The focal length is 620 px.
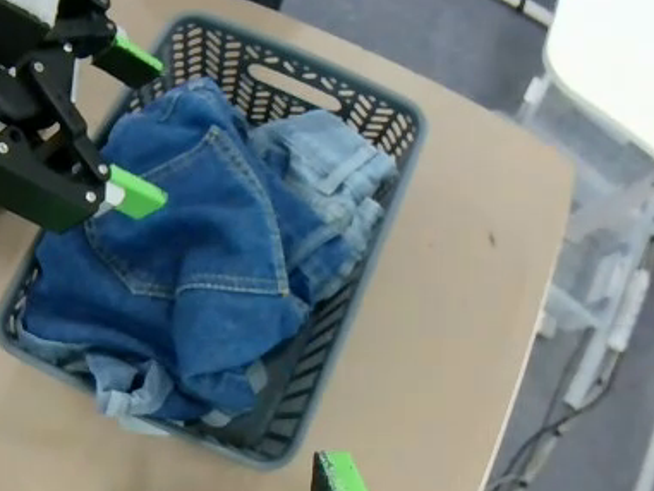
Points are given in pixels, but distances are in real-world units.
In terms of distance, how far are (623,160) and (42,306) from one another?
5.828 feet

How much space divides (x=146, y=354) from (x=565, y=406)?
1439 mm

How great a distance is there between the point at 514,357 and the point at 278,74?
334 mm

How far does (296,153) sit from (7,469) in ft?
1.166

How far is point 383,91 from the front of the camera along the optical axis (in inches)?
18.93

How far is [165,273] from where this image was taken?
0.378 meters

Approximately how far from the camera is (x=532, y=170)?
2.092 feet

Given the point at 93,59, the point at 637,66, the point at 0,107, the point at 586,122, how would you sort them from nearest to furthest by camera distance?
1. the point at 0,107
2. the point at 93,59
3. the point at 637,66
4. the point at 586,122

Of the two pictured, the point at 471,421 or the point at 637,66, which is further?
the point at 637,66

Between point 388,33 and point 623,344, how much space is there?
1105mm

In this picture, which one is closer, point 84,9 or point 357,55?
point 84,9

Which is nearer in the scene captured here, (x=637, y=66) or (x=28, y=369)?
(x=28, y=369)

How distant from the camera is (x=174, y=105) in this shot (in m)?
0.426

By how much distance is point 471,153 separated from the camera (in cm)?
62.6

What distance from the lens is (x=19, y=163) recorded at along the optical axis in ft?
0.783

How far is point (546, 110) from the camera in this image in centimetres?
170.1

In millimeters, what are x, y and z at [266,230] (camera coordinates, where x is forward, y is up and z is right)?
(362, 9, -35)

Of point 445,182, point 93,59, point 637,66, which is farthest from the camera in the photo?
point 637,66

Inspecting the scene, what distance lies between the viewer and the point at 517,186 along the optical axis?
0.628 metres

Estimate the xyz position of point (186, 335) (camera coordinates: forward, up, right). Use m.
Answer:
(0.334, -0.049, -0.077)

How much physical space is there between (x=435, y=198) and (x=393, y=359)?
164 millimetres

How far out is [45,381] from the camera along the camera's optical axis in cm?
47.6

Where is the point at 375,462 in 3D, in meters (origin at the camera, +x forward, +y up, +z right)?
(0.514, -0.186, 0.044)
